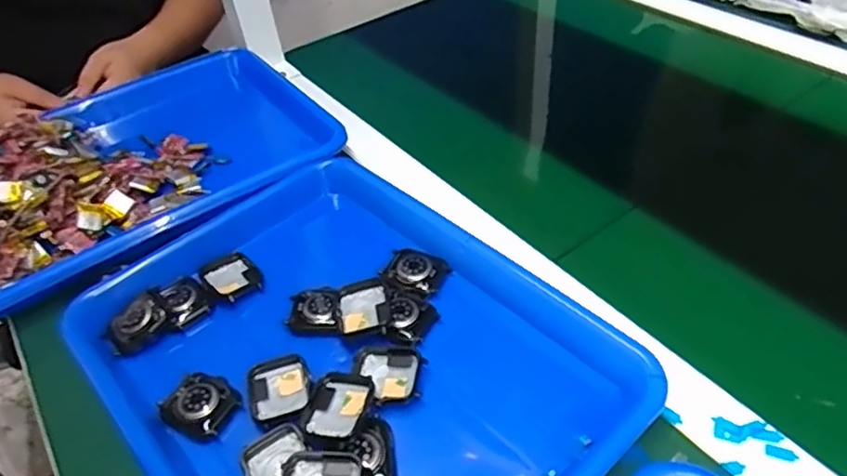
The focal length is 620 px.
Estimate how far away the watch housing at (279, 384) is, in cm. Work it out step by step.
Edge pixels: (280, 357), (279, 419)
Actual span ≈ 3.9 cm
Span in the image = √((280 - 279)² + (419 - 357)²) = 62 px
Distance from the camera = focal length × actual span / span in the image = 620 × 3.9 / 62 = 39.0 cm
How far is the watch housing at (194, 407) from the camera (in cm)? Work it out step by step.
Edge pixels: (222, 377), (180, 432)
Actual span ≈ 4.3 cm
Span in the image = √((222 - 180)² + (432 - 377)²) = 69 px
Distance from the camera = focal length × actual span / span in the image = 620 × 4.3 / 69 = 38.6 cm
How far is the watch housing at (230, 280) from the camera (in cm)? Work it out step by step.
Edge pixels: (207, 290), (255, 265)
Actual span ≈ 4.1 cm
Span in the image = √((255 - 207)² + (290 - 265)²) = 54 px
Distance from the camera = focal length × actual span / span in the image = 620 × 4.1 / 54 = 47.1 cm
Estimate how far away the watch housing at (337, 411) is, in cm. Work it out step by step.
Edge pixels: (353, 374), (317, 449)
Actual span ≈ 4.9 cm
Span in the image = √((353 - 317)² + (449 - 374)²) = 83 px
Distance from the camera = focal length × actual span / span in the image = 620 × 4.9 / 83 = 36.6 cm
